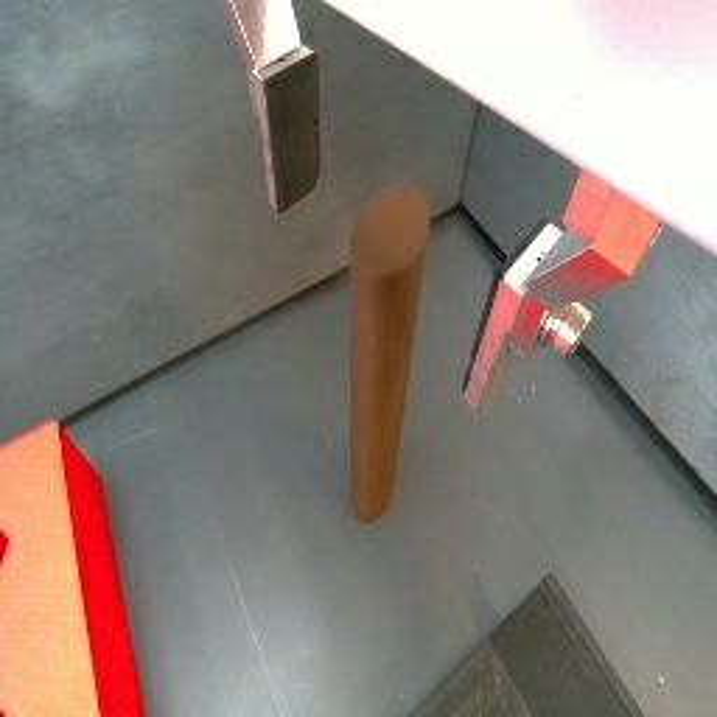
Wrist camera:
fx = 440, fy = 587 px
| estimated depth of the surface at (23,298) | 26 centimeters |
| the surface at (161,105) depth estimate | 27 centimeters |
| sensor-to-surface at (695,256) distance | 26 centimeters |
